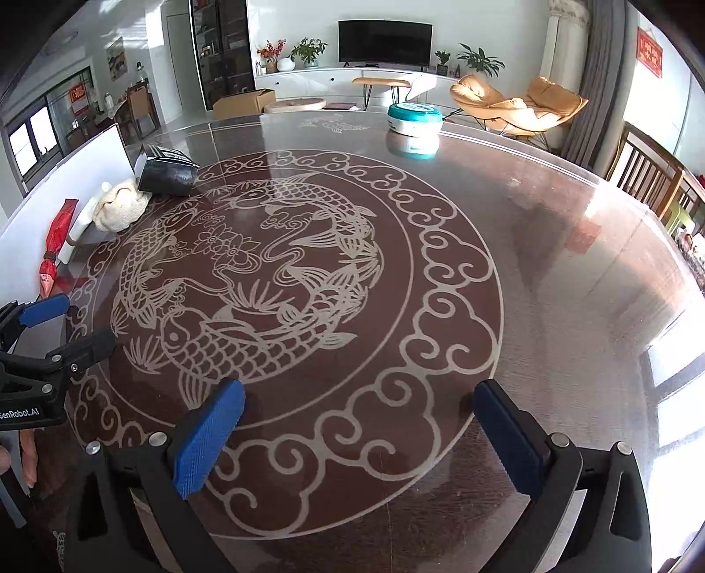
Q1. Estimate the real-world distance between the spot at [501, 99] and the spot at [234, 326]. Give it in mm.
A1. around 2083 millimetres

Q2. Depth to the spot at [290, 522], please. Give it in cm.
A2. around 8.1 centimetres

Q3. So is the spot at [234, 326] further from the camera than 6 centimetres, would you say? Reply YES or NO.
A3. YES

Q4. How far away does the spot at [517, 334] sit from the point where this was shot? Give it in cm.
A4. around 13.3 centimetres

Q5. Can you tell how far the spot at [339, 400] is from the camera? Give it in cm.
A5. around 11.4 centimetres

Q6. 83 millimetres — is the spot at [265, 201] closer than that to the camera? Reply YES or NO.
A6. NO

